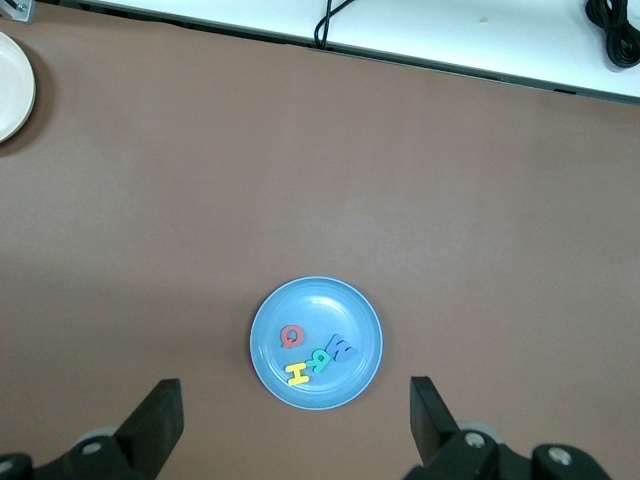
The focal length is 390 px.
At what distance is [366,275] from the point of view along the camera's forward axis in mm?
607

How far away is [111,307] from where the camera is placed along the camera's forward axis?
594mm

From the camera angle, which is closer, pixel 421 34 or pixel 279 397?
pixel 279 397

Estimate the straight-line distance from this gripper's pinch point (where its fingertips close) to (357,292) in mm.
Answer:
424

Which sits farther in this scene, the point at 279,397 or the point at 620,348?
the point at 620,348

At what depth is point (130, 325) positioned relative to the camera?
1.944 feet

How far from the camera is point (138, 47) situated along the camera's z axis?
2.046ft

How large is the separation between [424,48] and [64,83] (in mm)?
587

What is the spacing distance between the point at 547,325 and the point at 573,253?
124 mm

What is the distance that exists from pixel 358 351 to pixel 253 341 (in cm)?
15.9

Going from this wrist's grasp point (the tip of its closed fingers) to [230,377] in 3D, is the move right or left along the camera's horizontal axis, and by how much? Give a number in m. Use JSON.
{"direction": "left", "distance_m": 0.130}

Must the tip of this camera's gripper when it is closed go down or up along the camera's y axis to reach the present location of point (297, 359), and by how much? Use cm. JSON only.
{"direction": "down", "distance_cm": 11.9}

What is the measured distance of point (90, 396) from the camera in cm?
58.4

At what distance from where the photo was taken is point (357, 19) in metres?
0.634

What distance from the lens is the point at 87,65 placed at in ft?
2.033

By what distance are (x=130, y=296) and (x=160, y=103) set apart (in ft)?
1.017

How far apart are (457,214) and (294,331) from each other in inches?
12.44

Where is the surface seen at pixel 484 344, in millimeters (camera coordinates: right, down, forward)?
(254, 161, 604)

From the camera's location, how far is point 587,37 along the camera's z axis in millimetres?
641

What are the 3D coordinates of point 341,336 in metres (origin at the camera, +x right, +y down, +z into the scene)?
(0.029, 0.145, 0.592)

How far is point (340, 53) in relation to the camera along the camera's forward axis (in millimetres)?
632

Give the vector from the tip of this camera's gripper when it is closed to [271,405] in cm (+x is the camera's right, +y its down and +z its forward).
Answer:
(-6.7, 19.1, 42.6)

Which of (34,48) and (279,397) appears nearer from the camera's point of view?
(279,397)

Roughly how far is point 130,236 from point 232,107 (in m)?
0.260

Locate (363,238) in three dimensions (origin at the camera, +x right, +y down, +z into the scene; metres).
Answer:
(0.065, -0.005, 0.611)
